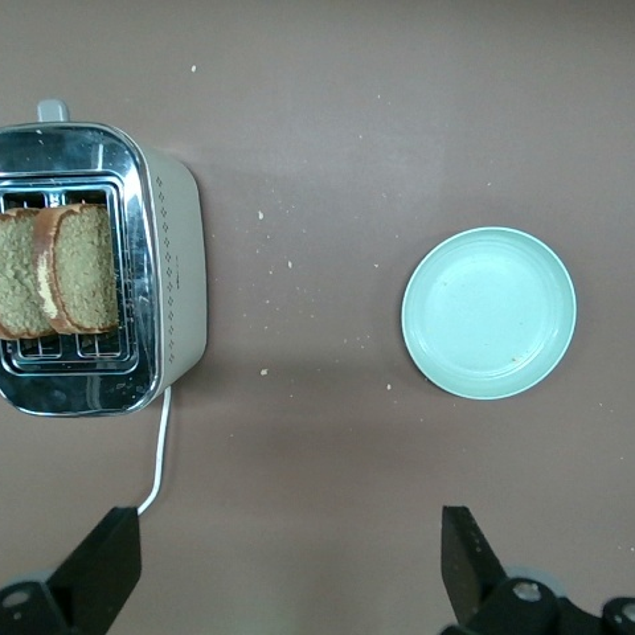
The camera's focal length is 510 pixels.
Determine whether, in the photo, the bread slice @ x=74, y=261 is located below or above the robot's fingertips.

above

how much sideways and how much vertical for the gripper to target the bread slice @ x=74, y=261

left 18.6 cm / up 9.0 cm

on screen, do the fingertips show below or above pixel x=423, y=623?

above

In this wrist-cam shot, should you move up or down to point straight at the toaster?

up

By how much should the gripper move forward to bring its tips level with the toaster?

26.2 cm

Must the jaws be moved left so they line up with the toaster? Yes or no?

yes

